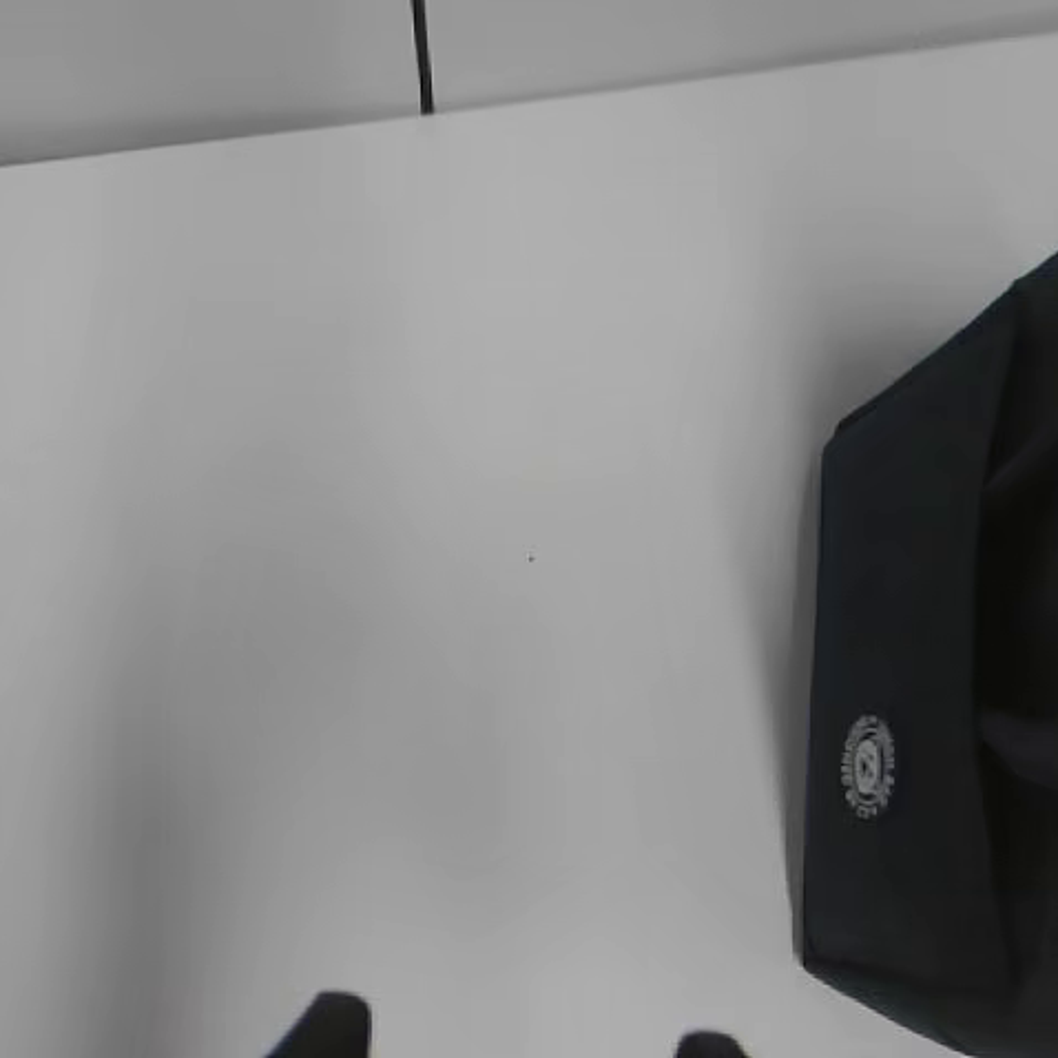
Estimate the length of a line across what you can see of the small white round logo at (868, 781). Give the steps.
Physical size ≈ 3.8 cm
Endpoints: (868, 716), (868, 817)
Size in pixels = 817 − 716 = 101 px
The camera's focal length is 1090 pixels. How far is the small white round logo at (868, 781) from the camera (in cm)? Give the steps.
Depth = focal length × physical size ÷ size in pixels = 1090 × 3.8 ÷ 101 = 41.0 cm
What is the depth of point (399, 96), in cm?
61.1
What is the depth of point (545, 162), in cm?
60.7
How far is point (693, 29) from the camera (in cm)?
58.9
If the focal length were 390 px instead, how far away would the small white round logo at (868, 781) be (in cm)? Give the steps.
Depth = focal length × physical size ÷ size in pixels = 390 × 3.8 ÷ 101 = 14.7 cm
